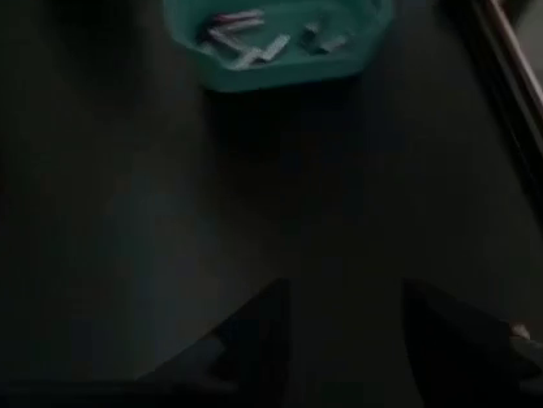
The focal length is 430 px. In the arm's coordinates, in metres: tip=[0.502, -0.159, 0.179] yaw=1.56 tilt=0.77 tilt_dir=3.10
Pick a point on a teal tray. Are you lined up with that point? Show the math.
Teal tray: at (354, 5)
Where the gripper would land if lowered vertically: (313, 361)
Error right in the picture ≈ 0.036 m
Error up in the picture ≈ 0.281 m
Picture right, in the arm's axes = (cos(yaw), sin(yaw)) = (cos(1.56), sin(1.56)) = (0.011, 1.000)
Picture up, in the arm's axes = (-sin(yaw), cos(yaw)) = (-1.000, 0.011)
Move = error right · picture right + error up · picture up = 0.036 · (0.011, 1.000) + 0.281 · (-1.000, 0.011) = (-0.281, 0.039) m
Goal = tip + move = (0.502, -0.159) + (-0.281, 0.039) = (0.221, -0.120) m
Length of the move = √((-0.281)² + 0.039²) = 0.284 m
Lined up (within 0.02 m)? 0.284 ≥ 0.02, so no
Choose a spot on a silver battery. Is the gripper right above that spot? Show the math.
Silver battery: at (276, 46)
Where the gripper would land if lowered vertically: (313, 361)
Error right in the picture ≈ -0.029 m
Error up in the picture ≈ 0.244 m
Picture right, in the arm's axes = (cos(yaw), sin(yaw)) = (cos(1.56), sin(1.56)) = (0.011, 1.000)
Picture up, in the arm's axes = (-sin(yaw), cos(yaw)) = (-1.000, 0.011)
Move = error right · picture right + error up · picture up = -0.029 · (0.011, 1.000) + 0.244 · (-1.000, 0.011) = (-0.244, -0.026) m
Goal = tip + move = (0.502, -0.159) + (-0.244, -0.026) = (0.258, -0.185) m
Length of the move = √((-0.244)² + (-0.026)²) = 0.245 m
Lined up (within 0.02 m)? 0.245 ≥ 0.02, so no
